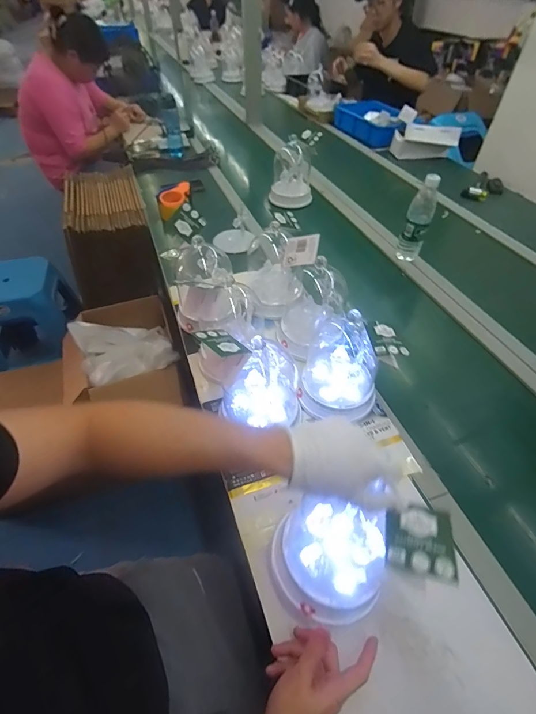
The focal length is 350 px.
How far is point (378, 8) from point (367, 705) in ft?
8.567

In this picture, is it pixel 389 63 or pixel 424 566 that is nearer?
pixel 424 566

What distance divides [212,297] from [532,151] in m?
1.469

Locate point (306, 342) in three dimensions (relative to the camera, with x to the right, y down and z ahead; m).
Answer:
(0.081, -0.030, 0.731)

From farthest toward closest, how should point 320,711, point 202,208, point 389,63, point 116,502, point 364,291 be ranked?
point 389,63 → point 202,208 → point 364,291 → point 116,502 → point 320,711

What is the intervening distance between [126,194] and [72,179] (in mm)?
237

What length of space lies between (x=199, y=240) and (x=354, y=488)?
0.563 metres

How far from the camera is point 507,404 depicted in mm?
730

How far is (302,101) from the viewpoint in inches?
78.30

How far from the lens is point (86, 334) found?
3.649 ft

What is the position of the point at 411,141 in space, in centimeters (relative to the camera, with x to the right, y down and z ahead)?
(62.2, -93.3, 151.0)

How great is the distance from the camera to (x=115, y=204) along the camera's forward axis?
1251 millimetres

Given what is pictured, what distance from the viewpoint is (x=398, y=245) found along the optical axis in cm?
104.3

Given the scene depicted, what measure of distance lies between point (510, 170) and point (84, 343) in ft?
5.626

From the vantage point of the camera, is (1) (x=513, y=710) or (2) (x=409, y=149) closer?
(1) (x=513, y=710)

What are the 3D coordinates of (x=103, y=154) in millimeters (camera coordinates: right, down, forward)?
(-834, -1027, 1771)

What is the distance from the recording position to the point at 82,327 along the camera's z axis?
111.4 cm

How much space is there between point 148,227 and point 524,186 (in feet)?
4.688

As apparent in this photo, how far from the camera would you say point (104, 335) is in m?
1.135

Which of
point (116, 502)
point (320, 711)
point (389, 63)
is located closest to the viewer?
point (320, 711)

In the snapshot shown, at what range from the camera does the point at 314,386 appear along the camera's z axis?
66.9 cm

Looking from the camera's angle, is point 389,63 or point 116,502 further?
point 389,63

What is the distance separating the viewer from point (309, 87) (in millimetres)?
1939
